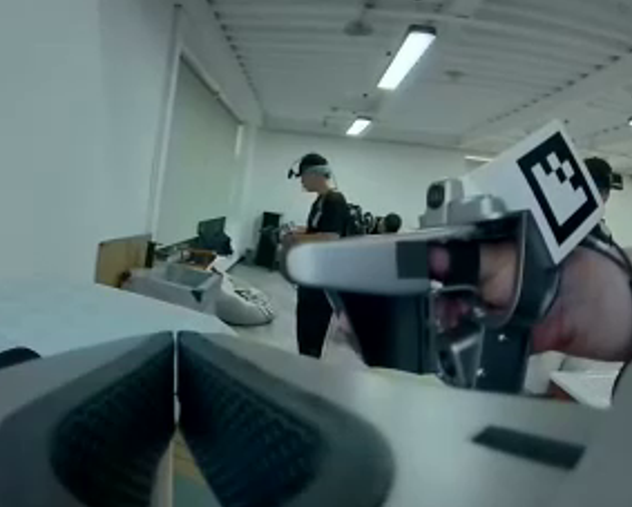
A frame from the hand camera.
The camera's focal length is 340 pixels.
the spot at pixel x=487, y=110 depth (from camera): 4.09 metres
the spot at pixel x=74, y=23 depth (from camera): 0.88 metres
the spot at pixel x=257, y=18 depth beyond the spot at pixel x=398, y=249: 2.16 metres
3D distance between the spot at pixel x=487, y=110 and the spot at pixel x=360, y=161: 1.94 metres
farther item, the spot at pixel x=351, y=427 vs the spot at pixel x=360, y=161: The spot at pixel x=360, y=161
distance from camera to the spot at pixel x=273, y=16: 2.33 metres
